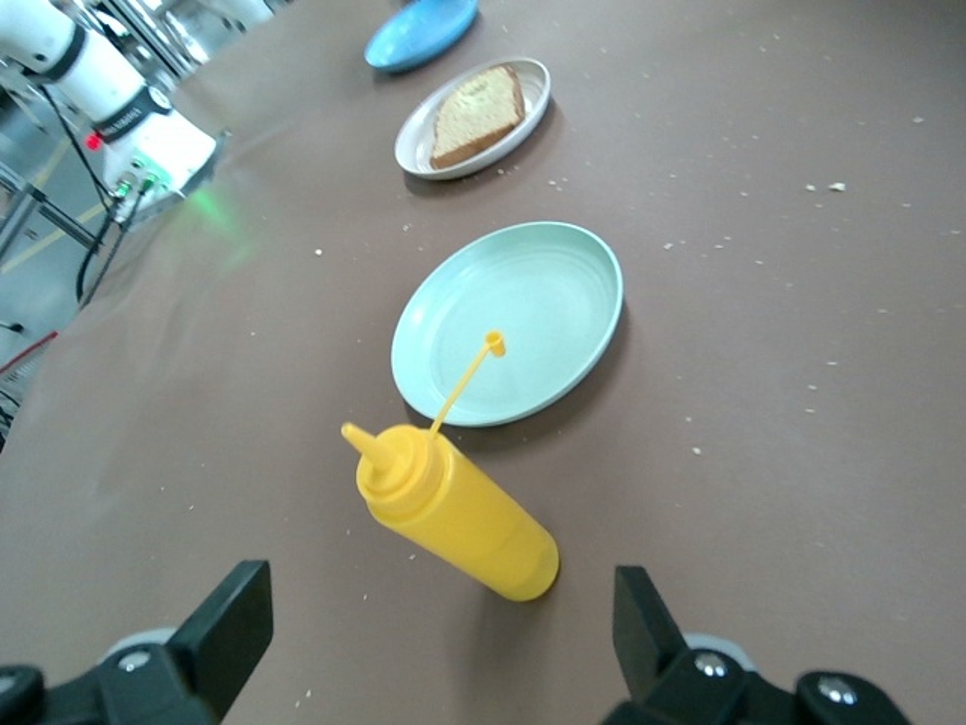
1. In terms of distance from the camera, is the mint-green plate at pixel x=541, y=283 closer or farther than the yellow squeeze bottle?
farther
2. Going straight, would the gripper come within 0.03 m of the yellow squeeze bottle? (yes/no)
yes
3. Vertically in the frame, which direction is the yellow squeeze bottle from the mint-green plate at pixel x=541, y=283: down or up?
down
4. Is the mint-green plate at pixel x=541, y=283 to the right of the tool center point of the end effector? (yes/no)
yes
